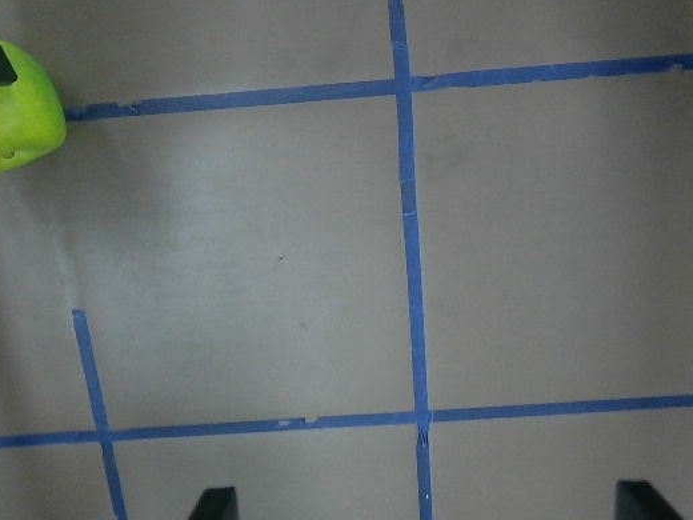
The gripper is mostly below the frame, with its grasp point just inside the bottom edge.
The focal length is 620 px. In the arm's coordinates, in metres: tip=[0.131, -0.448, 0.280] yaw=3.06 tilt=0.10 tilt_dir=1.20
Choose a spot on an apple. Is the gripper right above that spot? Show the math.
Apple: pixel (3, 127)
Going straight down, the gripper lands at: (405, 275)
Gap right in the image: about -0.228 m
Gap up in the image: about 0.106 m
Image right, in the arm's axes = (cos(yaw), sin(yaw)) = (cos(3.06), sin(3.06)) = (-0.997, 0.082)
Image up, in the arm's axes = (-sin(yaw), cos(yaw)) = (-0.082, -0.997)
Move = gap right * image right + gap up * image up = -0.228 * (-0.997, 0.082) + 0.106 * (-0.082, -0.997) = (0.219, -0.124) m
Goal = tip + move = (0.131, -0.448) + (0.219, -0.124) = (0.350, -0.572) m
Length of the move = sqrt(0.219^2 + (-0.124)^2) = 0.252 m
Lined up (within 0.02 m)? 0.252 >= 0.02, so no
